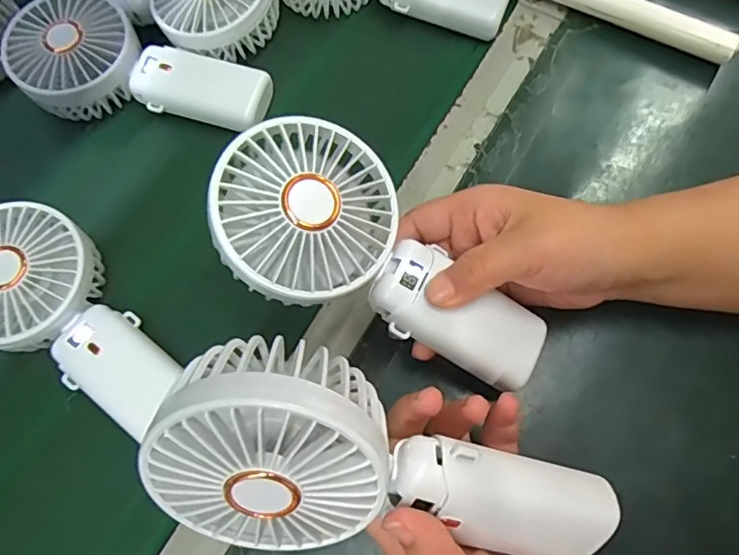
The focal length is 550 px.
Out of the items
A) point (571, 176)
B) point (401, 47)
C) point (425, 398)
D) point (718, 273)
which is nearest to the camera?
point (425, 398)

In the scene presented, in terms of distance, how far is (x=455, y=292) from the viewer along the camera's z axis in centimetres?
26.2

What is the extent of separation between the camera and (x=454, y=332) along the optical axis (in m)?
0.27

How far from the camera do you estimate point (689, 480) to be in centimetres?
29.5

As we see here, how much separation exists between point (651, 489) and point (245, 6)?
1.289ft

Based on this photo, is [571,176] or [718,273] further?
[571,176]

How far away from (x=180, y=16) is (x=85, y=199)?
144 millimetres

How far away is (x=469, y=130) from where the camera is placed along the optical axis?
0.38 metres

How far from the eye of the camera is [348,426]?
18.0 centimetres

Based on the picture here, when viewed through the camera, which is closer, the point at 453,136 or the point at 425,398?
the point at 425,398

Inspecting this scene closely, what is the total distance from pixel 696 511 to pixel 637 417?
55 millimetres

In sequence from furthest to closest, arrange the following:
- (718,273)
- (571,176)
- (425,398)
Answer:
1. (571,176)
2. (718,273)
3. (425,398)

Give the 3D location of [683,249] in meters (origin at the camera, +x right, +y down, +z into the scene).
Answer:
(0.155, -0.014, 0.269)

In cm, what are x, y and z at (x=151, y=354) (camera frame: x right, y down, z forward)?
(-12.8, 4.5, 32.3)

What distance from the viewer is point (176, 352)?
33.7cm

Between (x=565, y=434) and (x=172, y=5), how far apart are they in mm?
382

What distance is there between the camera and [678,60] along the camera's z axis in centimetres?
38.5

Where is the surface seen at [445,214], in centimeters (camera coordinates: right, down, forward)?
(4.0, -3.3, 28.6)

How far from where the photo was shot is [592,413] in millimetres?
306

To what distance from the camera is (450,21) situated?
0.40 m

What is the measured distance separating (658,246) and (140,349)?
28.7 centimetres

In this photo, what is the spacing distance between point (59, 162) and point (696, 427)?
44.8 cm

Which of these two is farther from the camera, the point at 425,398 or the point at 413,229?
the point at 413,229
